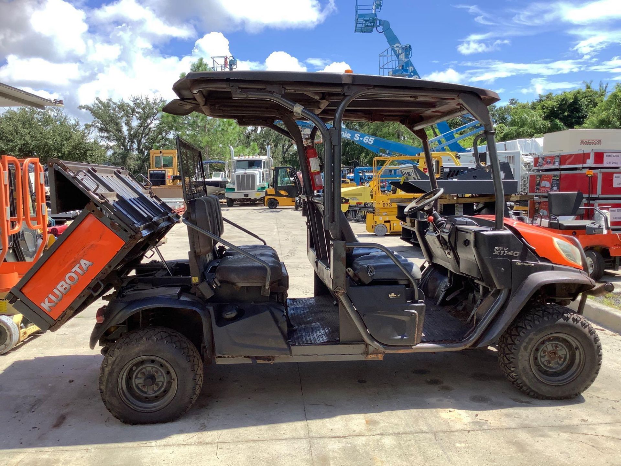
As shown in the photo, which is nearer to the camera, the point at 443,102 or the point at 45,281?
the point at 45,281

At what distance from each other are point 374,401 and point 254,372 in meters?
1.20

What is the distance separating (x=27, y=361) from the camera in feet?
15.5

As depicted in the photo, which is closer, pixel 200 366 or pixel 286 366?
pixel 200 366

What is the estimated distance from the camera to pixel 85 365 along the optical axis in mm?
4660

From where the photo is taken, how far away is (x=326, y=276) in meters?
3.90

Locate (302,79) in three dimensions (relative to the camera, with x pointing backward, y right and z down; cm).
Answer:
(-341, -6, -109)

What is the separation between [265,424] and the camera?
3.51m

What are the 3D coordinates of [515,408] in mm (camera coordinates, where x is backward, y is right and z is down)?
(-3709, 1584, 1354)

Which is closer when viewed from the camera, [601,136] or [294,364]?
[294,364]

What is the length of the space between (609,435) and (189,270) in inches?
139

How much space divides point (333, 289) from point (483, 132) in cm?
177

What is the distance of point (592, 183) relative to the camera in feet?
28.0

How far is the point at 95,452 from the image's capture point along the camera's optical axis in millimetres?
3135

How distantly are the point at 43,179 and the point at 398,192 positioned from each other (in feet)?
34.6

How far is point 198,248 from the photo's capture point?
12.0 ft

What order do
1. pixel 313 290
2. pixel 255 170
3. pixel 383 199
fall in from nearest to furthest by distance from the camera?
pixel 313 290
pixel 383 199
pixel 255 170

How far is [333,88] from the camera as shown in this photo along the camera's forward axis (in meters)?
3.52

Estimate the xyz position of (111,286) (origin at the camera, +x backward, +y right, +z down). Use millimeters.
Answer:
(-3984, -1653, 441)

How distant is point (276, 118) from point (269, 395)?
2.47 metres

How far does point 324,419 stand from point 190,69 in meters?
32.6

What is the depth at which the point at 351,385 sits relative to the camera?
4.16 m

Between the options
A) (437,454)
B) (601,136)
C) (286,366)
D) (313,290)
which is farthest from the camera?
(601,136)
